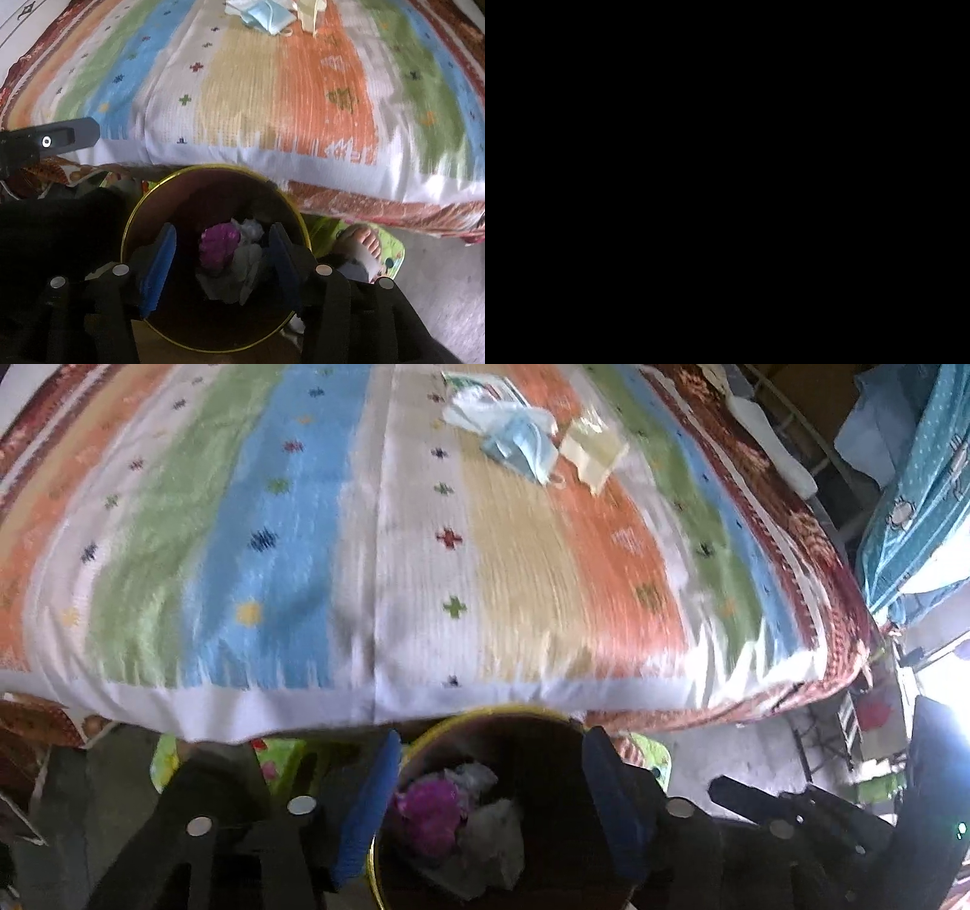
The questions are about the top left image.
Ignore everything else; how wide is the purple wad at <215, 243>?
78 mm
What's farther from the viewpoint: the blue face mask at <266, 14> or the pale yellow wrapper at <310, 7>?
The blue face mask
